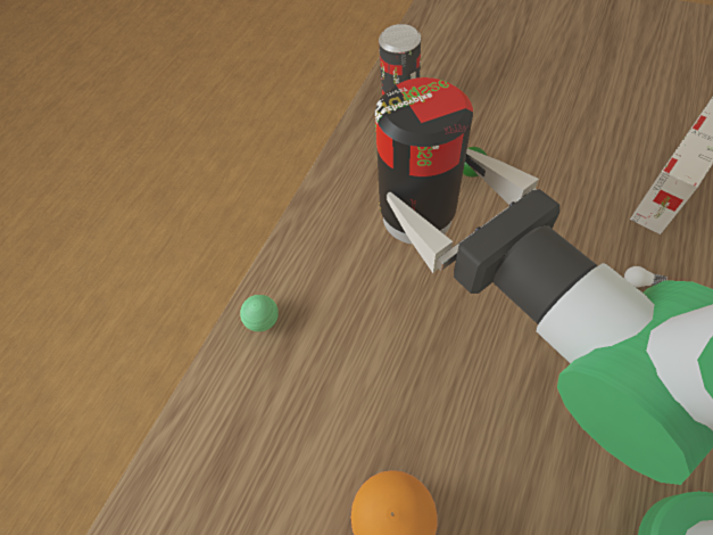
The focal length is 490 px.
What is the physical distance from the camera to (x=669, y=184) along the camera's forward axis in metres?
0.534

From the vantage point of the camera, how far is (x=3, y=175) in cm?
167.9

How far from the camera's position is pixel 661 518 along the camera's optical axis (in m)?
0.419

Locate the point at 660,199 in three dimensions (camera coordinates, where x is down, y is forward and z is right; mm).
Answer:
(-76, 555, 343)

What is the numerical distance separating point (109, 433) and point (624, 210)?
1206 mm

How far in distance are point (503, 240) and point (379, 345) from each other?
25.8 cm

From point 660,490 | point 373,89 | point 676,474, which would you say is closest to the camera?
point 676,474

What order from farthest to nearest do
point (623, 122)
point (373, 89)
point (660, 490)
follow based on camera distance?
point (373, 89)
point (623, 122)
point (660, 490)

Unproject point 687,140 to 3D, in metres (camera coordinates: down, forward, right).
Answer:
(-0.140, 0.544, 0.366)

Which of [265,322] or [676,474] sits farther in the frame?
[265,322]

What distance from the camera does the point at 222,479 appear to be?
1.644ft

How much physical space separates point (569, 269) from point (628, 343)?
56 mm

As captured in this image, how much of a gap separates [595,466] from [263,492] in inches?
12.80

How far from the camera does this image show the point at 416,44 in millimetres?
607

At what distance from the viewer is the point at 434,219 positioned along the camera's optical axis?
40.3 cm

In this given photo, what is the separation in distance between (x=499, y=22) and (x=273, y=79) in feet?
3.781

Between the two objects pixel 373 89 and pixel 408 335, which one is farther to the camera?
pixel 373 89

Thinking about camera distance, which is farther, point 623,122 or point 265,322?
point 623,122

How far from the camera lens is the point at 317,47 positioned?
1.859m

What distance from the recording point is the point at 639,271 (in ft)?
1.787

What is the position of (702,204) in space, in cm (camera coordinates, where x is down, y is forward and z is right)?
(-7.8, 60.7, 42.6)

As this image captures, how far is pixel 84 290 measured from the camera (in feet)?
4.645

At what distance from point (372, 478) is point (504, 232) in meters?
0.253
